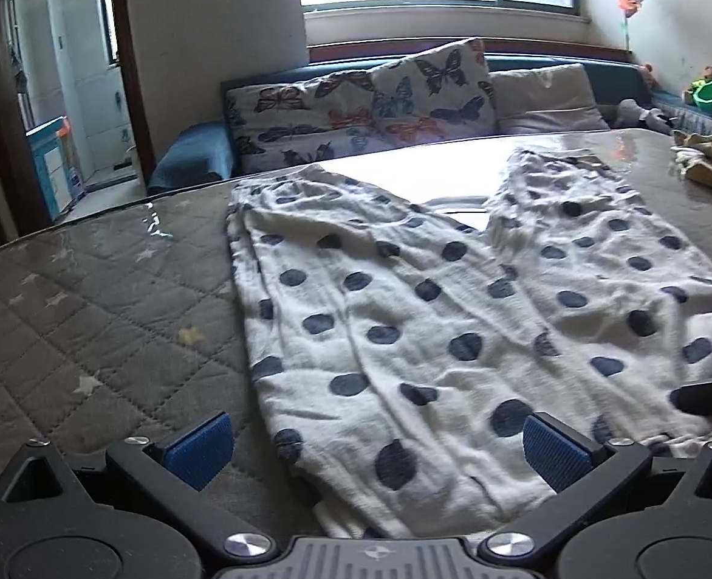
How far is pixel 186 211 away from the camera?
0.450 meters

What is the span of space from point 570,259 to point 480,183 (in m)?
0.169

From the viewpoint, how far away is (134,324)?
0.911 feet

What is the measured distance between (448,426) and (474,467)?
0.025 m

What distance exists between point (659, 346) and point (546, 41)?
2521 millimetres

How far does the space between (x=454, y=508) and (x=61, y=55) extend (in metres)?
4.362

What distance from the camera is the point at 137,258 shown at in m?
0.365

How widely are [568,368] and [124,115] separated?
4.119m

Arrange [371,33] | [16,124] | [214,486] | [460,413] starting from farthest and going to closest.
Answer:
[371,33] → [16,124] → [460,413] → [214,486]

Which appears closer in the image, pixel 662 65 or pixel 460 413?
pixel 460 413

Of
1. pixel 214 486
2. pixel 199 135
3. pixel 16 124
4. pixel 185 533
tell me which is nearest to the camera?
pixel 185 533

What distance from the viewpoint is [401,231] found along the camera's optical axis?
1.178 ft

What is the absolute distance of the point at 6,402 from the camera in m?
0.217

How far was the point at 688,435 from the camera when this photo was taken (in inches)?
6.05

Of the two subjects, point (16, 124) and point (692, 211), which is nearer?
point (692, 211)

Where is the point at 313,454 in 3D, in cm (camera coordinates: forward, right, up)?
(17.1, -1.7, -6.5)

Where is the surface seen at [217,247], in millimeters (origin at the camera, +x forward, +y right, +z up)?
(366, -116, 36)

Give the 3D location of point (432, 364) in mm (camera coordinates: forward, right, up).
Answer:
(231, 40, -39)

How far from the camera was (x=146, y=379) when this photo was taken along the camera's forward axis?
0.753 ft

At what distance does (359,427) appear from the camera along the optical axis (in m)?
0.186

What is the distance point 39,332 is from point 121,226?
19.1 cm

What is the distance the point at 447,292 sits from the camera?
28.8 cm

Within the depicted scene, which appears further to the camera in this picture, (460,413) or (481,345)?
(481,345)
